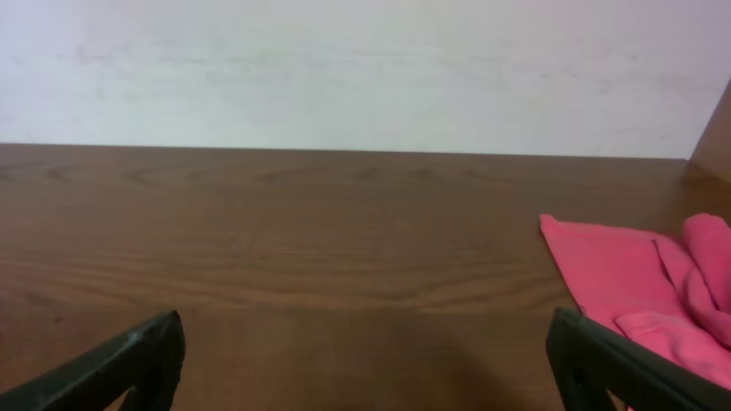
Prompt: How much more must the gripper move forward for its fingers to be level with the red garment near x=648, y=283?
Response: 21.2 centimetres or so.

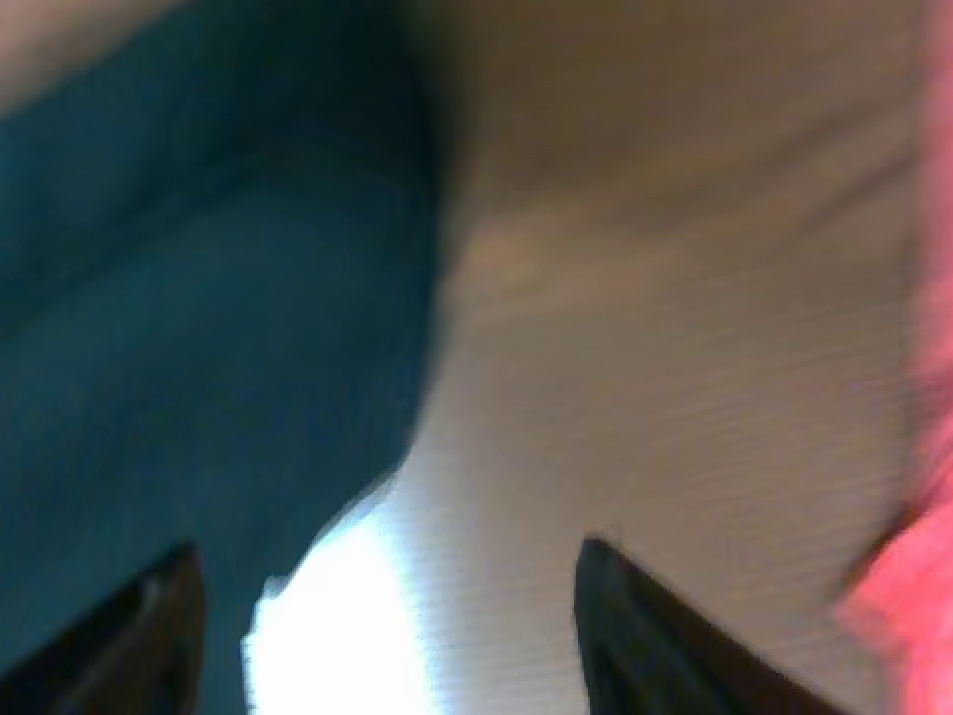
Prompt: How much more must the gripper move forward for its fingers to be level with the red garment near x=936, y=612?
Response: 7.9 centimetres or so.

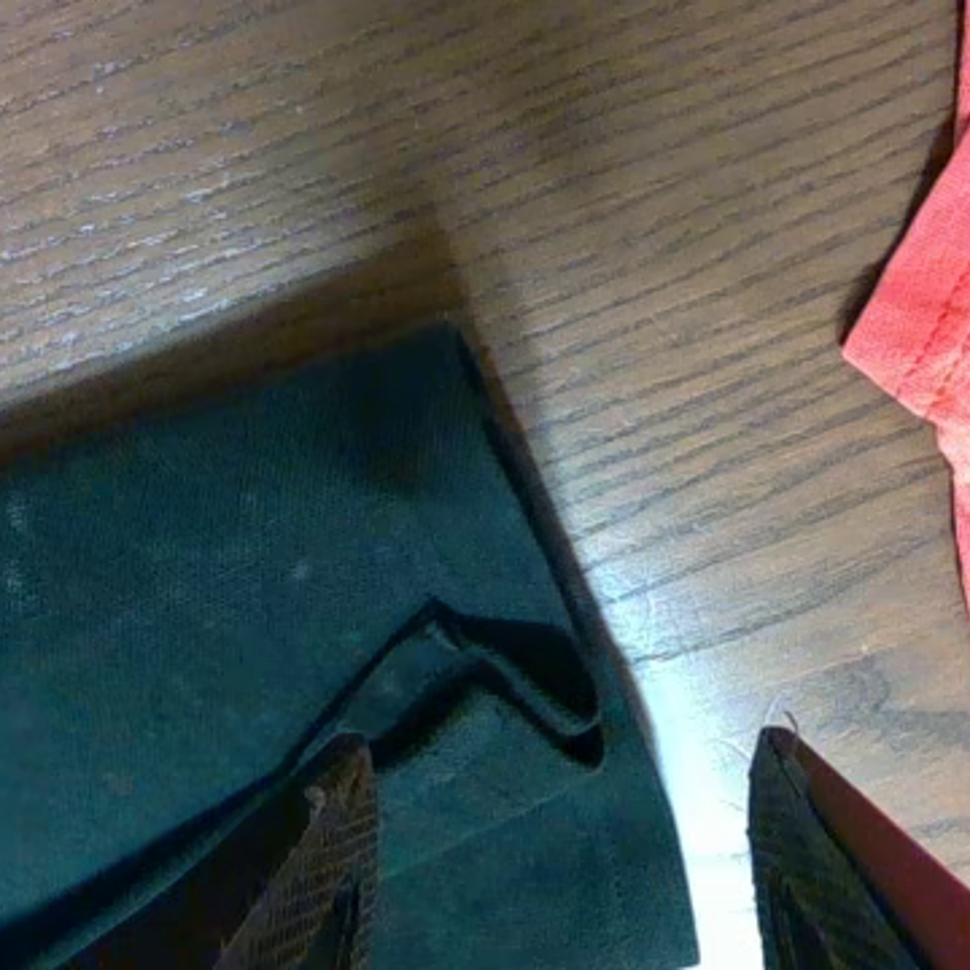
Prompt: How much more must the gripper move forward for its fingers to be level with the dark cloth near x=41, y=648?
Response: 5.9 centimetres or so.

